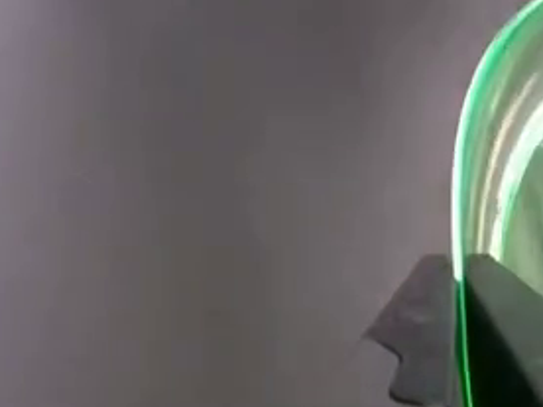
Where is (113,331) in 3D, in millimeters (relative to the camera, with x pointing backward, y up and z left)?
(-161, -30, 36)

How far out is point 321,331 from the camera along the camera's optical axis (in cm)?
15.2

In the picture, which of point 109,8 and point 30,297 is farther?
point 109,8

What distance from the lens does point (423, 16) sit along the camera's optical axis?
18.8 centimetres

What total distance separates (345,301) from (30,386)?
7.4cm

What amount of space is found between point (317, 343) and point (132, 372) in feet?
0.141

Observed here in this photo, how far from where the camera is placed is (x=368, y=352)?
0.070 m

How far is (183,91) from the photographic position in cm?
18.9

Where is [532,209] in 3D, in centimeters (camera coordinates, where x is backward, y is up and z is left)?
(-13.4, -0.1, -5.8)

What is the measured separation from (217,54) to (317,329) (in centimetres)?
8.9

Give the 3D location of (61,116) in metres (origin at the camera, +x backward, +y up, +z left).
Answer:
(-0.191, 0.024, 0.057)

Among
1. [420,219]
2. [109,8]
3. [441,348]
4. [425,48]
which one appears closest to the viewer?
[441,348]

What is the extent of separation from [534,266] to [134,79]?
12.4 cm

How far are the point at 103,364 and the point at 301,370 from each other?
4.6cm

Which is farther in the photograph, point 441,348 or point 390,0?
point 390,0

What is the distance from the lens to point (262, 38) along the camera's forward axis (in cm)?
19.3

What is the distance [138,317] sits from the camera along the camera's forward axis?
16.1 centimetres

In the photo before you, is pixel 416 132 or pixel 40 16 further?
pixel 40 16

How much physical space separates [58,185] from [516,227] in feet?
0.391

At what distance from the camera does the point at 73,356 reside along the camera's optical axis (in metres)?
0.160

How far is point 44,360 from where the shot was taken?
16.0 centimetres

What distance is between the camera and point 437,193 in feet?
0.532

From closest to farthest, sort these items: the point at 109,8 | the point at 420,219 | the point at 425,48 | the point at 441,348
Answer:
the point at 441,348, the point at 420,219, the point at 425,48, the point at 109,8
